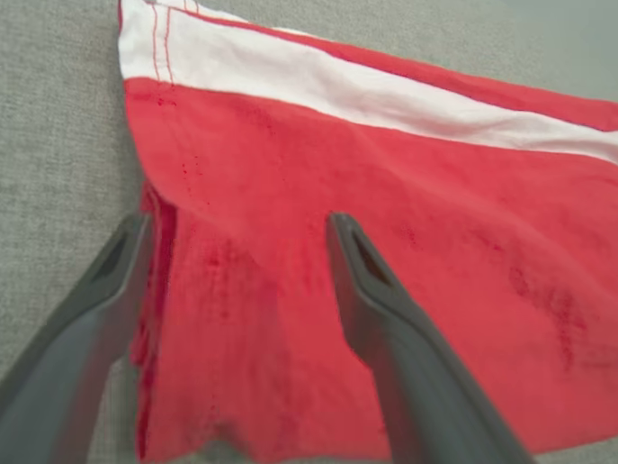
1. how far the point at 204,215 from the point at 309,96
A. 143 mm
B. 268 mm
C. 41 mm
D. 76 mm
D
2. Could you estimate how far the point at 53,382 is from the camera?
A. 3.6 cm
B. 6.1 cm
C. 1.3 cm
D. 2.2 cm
B
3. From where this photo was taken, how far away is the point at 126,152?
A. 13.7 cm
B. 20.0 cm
A
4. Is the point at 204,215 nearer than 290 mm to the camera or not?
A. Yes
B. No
A
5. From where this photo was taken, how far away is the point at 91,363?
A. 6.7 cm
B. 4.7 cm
A
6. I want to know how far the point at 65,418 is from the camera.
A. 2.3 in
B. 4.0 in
A
